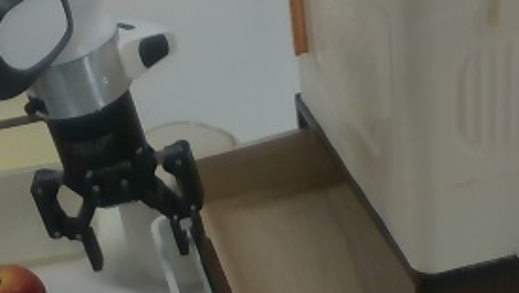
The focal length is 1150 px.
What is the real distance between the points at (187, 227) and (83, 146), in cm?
13.4
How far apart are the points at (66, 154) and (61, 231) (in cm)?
9.4
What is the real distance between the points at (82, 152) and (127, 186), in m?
0.06
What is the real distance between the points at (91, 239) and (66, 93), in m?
0.17
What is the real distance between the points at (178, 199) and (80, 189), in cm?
8.7
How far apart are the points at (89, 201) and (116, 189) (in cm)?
2.5
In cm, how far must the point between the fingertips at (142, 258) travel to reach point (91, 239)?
5.0
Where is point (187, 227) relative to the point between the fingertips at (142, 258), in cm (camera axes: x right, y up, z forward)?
4.2, 2.7, -2.6
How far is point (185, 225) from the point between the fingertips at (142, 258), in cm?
5.8
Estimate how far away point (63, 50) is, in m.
0.87
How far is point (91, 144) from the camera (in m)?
0.93
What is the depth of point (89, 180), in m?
0.98
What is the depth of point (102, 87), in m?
0.90
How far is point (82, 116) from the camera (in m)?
0.94
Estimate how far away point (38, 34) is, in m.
0.81
